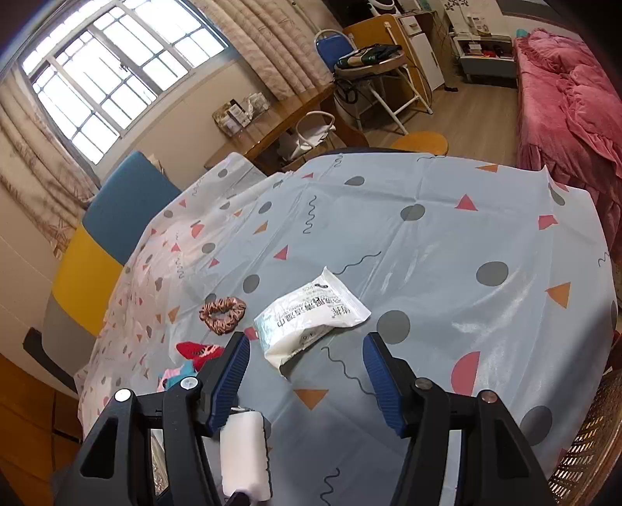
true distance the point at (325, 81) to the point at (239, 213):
109.2 centimetres
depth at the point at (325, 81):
102.1 centimetres
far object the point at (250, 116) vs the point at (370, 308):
the point at (250, 116)
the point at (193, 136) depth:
100.1 centimetres
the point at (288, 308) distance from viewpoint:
23.6 centimetres
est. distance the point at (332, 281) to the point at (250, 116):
118.5 centimetres
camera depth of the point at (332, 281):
25.5 centimetres
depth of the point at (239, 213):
51.1 centimetres
